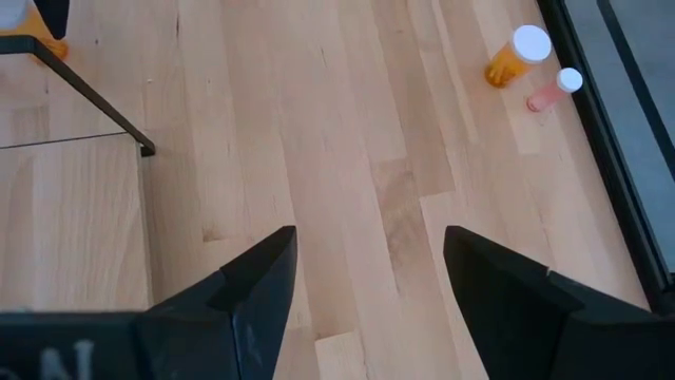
In this photo, is the gripper on the left or the right side of the orange bottle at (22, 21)?
Answer: right
Gripper fingertips to the white cap at (531, 41), straight line: more than 0.2 meters? (Y/N)
Answer: Y
To widen the gap from the orange bottle, which vertical direction should the gripper move in the picture?
Answer: down
